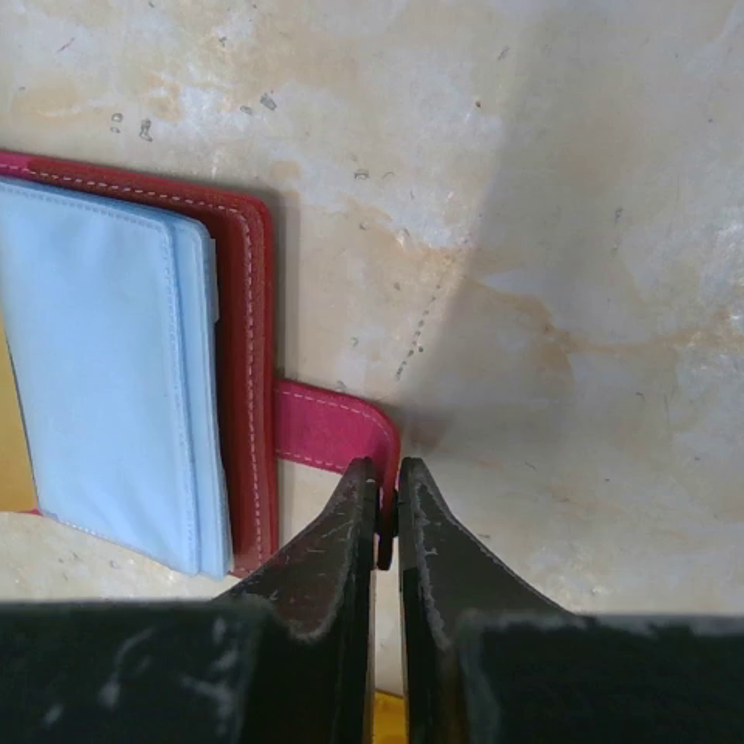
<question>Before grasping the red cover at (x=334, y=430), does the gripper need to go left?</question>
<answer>Yes.</answer>
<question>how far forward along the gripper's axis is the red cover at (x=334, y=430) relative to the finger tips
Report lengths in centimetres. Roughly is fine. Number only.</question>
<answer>1</answer>
